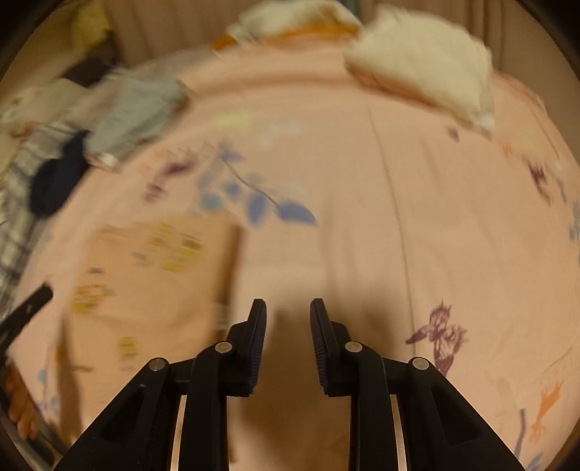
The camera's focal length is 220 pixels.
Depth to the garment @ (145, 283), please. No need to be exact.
~167 mm
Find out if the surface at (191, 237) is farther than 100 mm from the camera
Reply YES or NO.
YES
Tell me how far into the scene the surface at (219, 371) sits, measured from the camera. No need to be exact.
~73 mm
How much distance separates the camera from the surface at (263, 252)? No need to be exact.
~177 mm
